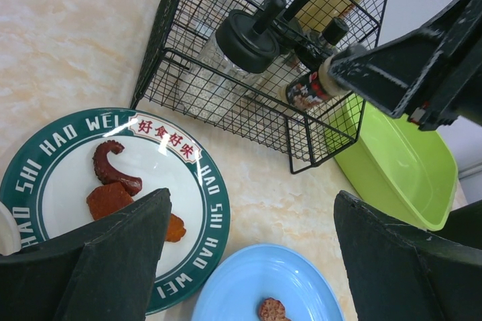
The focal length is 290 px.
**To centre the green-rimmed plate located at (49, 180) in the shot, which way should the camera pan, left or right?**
left

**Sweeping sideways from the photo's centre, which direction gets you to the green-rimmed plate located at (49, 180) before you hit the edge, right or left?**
left

